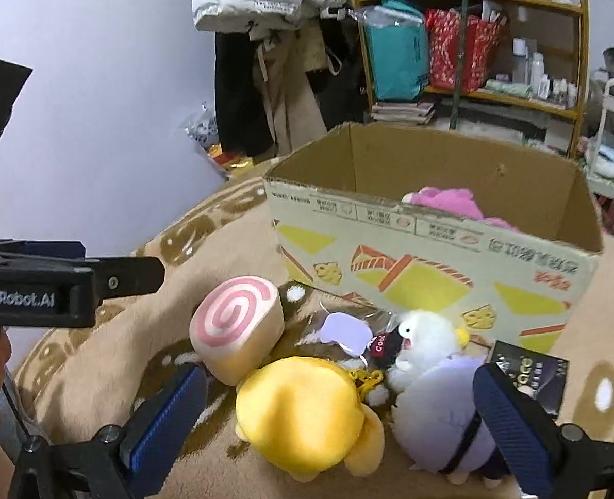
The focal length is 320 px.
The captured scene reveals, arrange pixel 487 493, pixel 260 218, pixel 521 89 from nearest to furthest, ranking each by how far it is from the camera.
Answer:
pixel 487 493 < pixel 260 218 < pixel 521 89

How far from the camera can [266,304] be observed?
0.774 ft

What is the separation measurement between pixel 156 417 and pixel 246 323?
0.151m

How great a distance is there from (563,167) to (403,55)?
2.468ft

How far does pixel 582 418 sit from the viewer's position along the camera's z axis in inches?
5.58

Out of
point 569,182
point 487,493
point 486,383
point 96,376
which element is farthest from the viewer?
point 96,376

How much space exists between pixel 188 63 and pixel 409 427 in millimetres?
1321

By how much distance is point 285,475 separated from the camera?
178 millimetres

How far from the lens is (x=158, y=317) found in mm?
320

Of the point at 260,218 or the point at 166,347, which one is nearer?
the point at 166,347

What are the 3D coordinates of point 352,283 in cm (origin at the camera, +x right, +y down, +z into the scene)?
(3.7, 2.7, 25.4)

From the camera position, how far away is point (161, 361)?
0.896ft

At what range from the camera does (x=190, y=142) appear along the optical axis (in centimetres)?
118.1

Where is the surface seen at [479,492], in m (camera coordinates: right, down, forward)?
(0.106, 0.154, 0.135)

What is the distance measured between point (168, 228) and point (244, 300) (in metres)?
0.330

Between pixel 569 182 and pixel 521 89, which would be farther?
pixel 521 89

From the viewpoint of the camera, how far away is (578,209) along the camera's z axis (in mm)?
178

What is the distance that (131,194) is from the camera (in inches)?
42.58

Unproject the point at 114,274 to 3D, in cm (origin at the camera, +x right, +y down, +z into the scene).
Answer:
(-8.8, 0.9, 12.5)

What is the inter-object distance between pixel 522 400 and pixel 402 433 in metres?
0.110

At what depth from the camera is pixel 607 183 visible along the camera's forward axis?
1.682 feet

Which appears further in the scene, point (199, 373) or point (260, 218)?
point (260, 218)

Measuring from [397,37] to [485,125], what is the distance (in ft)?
1.272
